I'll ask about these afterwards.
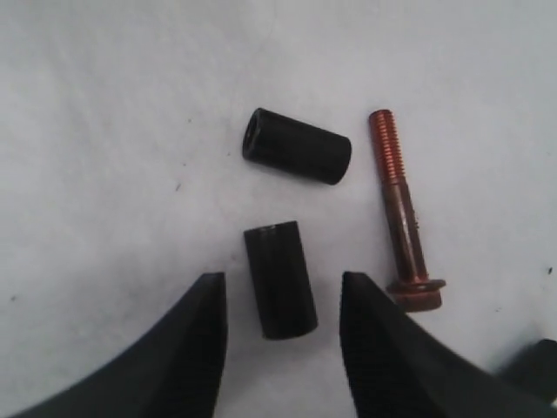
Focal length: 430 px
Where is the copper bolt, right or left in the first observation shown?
right
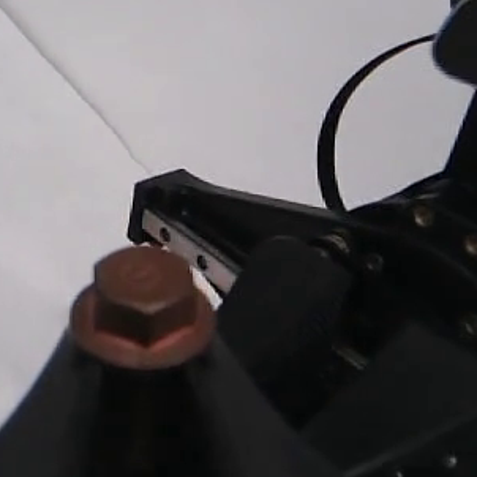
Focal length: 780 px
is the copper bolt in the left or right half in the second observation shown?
left
